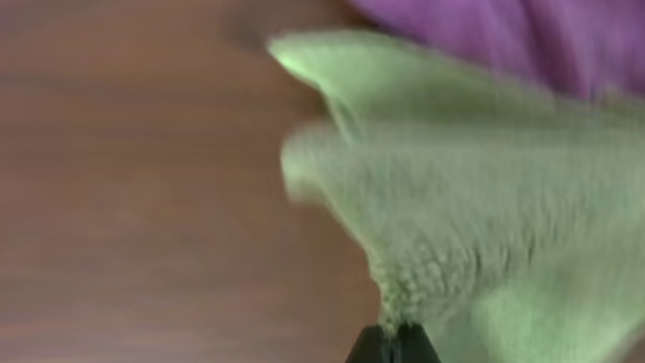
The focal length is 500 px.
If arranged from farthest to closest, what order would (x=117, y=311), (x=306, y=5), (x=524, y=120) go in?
(x=306, y=5) → (x=117, y=311) → (x=524, y=120)

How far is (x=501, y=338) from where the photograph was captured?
0.710 ft

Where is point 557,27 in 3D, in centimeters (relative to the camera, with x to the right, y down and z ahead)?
(10.1, -6.6, 20.5)

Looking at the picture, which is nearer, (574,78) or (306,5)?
(574,78)

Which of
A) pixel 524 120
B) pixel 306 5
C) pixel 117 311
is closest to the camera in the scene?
pixel 524 120

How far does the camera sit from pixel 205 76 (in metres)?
0.239

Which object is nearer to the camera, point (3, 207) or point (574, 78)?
point (574, 78)

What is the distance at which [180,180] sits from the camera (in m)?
0.232

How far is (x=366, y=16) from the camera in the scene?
0.243 m

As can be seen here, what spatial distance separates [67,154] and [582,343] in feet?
0.801

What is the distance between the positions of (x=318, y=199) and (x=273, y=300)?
0.159 ft

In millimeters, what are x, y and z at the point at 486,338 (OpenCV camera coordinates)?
(73, 70, 217)

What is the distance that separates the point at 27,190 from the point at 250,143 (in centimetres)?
9.5

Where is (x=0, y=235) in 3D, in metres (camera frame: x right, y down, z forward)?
(-0.133, 0.022, 0.227)

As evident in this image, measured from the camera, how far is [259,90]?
238 millimetres

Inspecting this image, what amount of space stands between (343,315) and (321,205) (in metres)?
0.050

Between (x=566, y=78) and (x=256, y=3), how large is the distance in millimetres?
147

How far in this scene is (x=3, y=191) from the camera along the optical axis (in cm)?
23.0

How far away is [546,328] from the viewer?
0.215 meters

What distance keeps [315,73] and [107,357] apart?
14.8cm

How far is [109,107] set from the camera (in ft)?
0.773

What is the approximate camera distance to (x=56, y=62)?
238 mm

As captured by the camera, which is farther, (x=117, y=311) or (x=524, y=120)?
(x=117, y=311)
